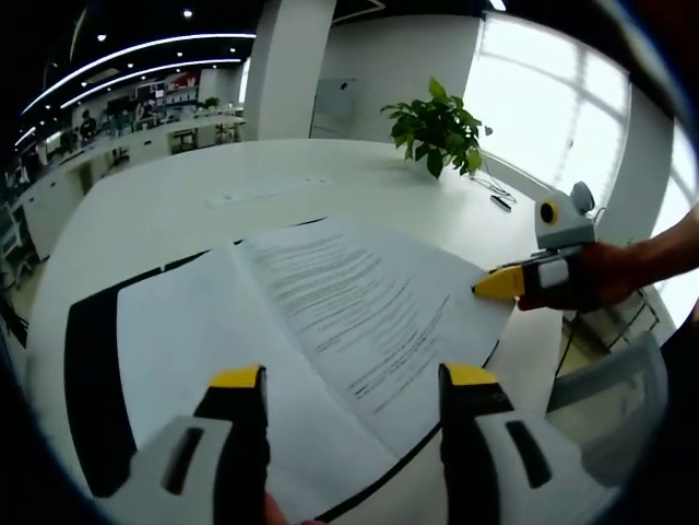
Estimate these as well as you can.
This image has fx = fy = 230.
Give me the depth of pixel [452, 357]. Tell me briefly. Pixel [452, 357] has a depth from the camera of 197 millimetres.
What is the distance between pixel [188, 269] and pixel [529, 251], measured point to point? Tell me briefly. The direct distance between pixel [188, 269] and pixel [529, 251] works out to 717 millimetres.
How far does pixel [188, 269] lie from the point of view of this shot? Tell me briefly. Seen from the camera, pixel [188, 269] lies at a depth of 228 millimetres.
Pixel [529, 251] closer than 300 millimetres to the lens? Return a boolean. false
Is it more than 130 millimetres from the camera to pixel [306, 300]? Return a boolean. true
